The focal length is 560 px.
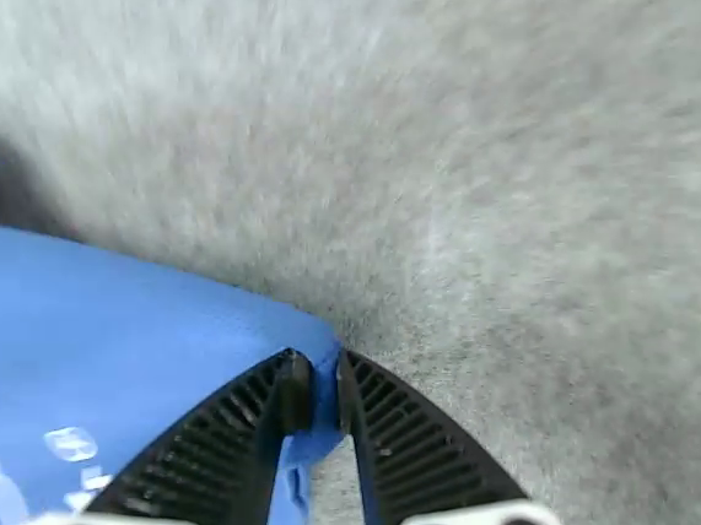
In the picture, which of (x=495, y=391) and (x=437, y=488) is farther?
(x=495, y=391)

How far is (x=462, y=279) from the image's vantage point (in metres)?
0.247

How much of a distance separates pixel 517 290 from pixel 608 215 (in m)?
0.049

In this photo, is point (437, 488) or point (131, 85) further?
point (131, 85)

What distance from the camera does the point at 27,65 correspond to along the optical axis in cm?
25.8

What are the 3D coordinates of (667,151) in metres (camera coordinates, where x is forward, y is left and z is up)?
(0.234, -0.131, 0.046)

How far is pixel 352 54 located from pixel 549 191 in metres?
0.103

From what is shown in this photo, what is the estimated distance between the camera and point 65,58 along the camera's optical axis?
0.839 feet

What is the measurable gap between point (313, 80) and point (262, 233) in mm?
72

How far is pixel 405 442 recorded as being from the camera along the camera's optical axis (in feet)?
0.310

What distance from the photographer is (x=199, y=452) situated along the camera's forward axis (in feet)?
0.302

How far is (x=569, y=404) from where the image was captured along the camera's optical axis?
24.8 centimetres

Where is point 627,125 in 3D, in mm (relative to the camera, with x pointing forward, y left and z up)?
(235, -115, 57)

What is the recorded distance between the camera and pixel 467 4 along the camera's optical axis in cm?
23.6

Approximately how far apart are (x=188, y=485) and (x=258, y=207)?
7.05 inches

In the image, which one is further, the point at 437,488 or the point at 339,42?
the point at 339,42

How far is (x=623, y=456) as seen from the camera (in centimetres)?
24.8

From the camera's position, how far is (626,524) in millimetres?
250

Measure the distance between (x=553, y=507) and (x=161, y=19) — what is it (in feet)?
0.918

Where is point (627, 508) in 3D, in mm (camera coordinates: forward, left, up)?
(249, -122, -108)
